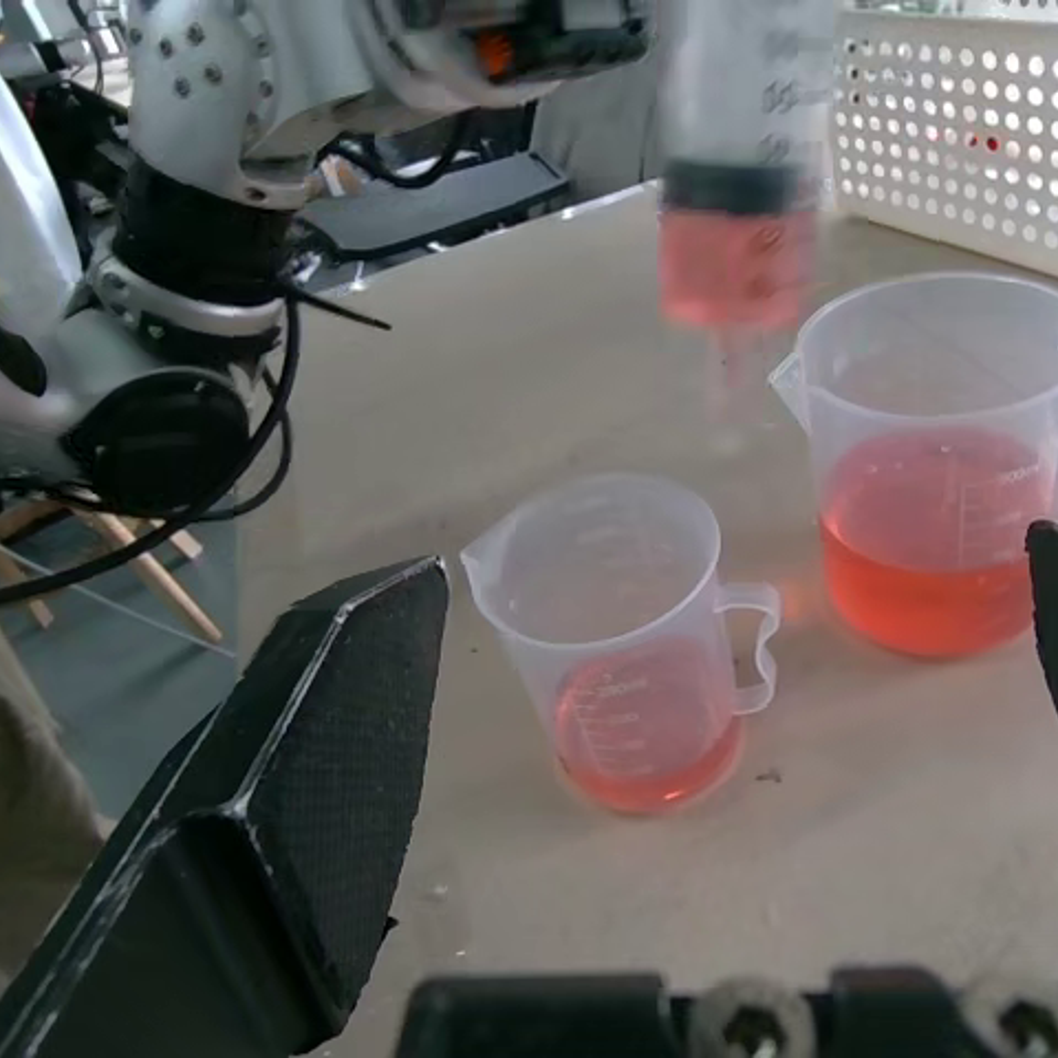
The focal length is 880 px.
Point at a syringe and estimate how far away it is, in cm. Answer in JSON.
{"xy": [752, 65], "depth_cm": 18.9}
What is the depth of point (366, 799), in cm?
7.5
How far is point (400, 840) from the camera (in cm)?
8.1
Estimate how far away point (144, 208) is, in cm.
29.4
